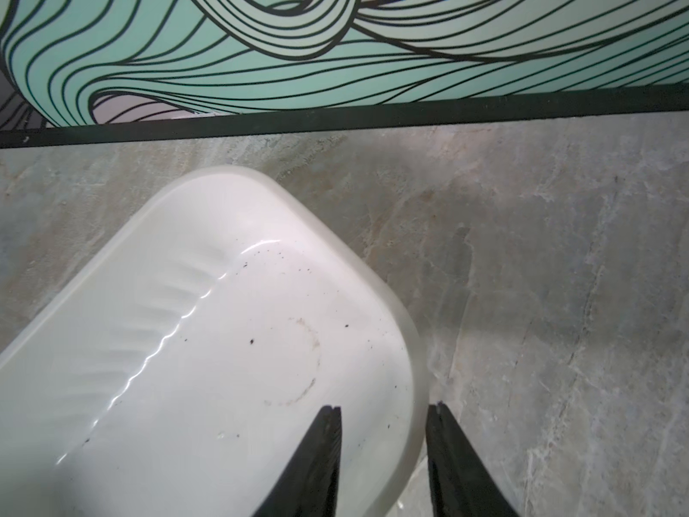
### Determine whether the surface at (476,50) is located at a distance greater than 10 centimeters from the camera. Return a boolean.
True

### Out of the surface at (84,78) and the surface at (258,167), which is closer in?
The surface at (258,167).

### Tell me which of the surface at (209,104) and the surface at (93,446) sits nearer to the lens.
The surface at (93,446).

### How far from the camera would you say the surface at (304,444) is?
7.8 centimeters.

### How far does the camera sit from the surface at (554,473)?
13.5 centimeters.

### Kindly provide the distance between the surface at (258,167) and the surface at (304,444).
18.8 centimeters.

